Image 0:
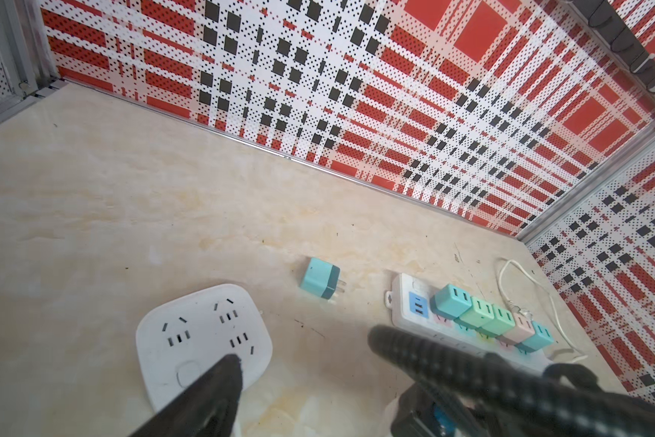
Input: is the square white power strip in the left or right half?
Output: left
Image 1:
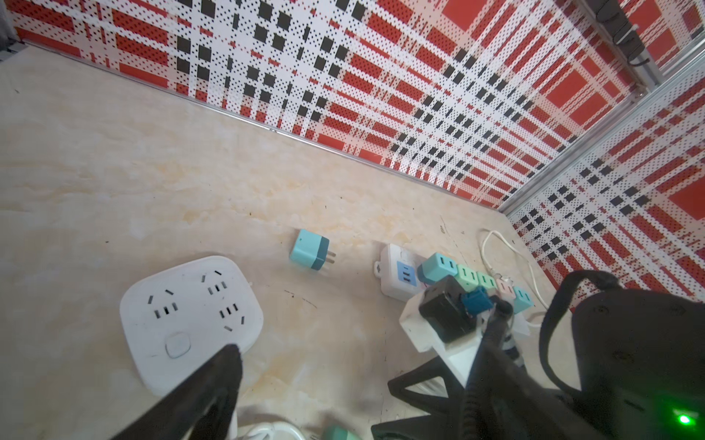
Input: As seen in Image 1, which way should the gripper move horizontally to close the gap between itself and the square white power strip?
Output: left
